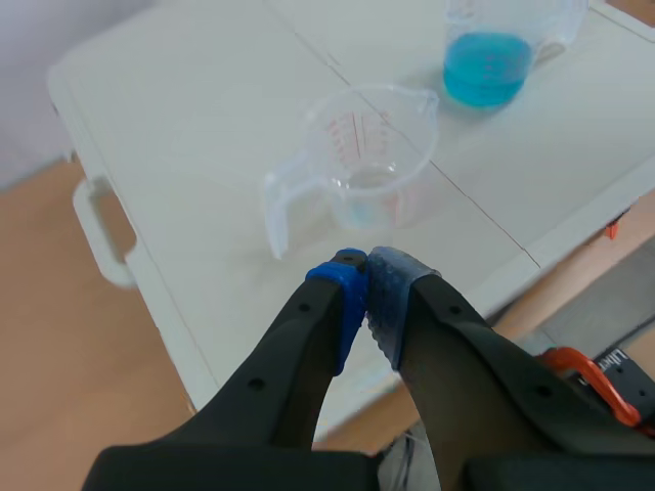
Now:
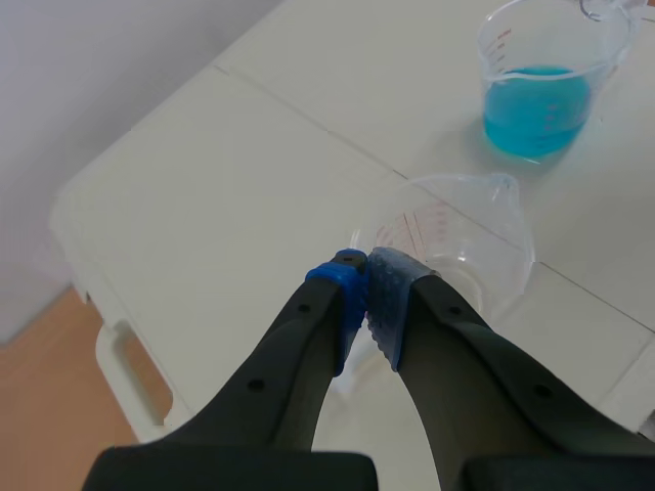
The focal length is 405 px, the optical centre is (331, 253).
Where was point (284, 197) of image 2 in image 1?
[263, 101]
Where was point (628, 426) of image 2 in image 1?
[483, 307]
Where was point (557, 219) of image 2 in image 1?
[480, 156]
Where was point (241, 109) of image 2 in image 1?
[241, 19]
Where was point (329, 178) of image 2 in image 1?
[306, 92]
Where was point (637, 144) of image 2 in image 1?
[558, 112]
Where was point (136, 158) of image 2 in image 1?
[136, 42]
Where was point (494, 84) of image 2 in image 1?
[453, 31]
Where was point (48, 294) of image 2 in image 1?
[26, 165]
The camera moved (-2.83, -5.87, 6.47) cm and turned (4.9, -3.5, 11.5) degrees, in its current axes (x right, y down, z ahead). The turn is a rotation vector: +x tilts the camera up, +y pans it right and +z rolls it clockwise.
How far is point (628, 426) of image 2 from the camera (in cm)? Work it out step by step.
Same point in image 1: (483, 307)
Lens distortion: small
With the camera's turn undone = (483, 307) rotated by (-4.9, 3.5, -11.5) degrees = (525, 309)
Disparity in y = 309 - 426 = -117 px
Pixels from centre = 309 - 253 = 56 px
Depth = (focal length · move down - pixels from centre · move ahead) / disparity = (405 · (-5.87) - 56 · 6.47) / (-117) = (-2377.35 - 362.32) / (-117) = -2739.67 / (-117) = 23.4 cm
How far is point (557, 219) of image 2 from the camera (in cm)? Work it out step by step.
Same point in image 1: (480, 156)
Lens distortion: small
With the camera's turn undone = (480, 156) rotated by (-4.9, 3.5, -11.5) degrees = (486, 160)
Disparity in x = 486 - 557 = -71 px
Pixels from centre = 486 - 331 = 155 px
Depth = (focal length · move right - pixels from centre · move ahead) / disparity = (405 · (-2.83) - 155 · 6.47) / (-71) = (-1146.15 - 1002.85) / (-71) = -2149 / (-71) = 30.3 cm
